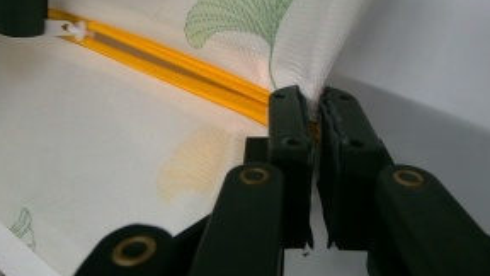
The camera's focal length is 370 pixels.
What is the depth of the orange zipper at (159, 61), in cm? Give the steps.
Actual size: about 1.3 cm
Edges: (153, 76), (166, 46)
Size in the image = sqrt((166 - 153)^2 + (76 - 46)^2) = 33 px
Distance = focal length * actual size / size in the image = 370 * 1.3 / 33 = 14.6 cm
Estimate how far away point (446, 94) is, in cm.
10.3
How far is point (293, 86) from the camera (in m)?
0.10
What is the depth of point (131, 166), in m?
0.14
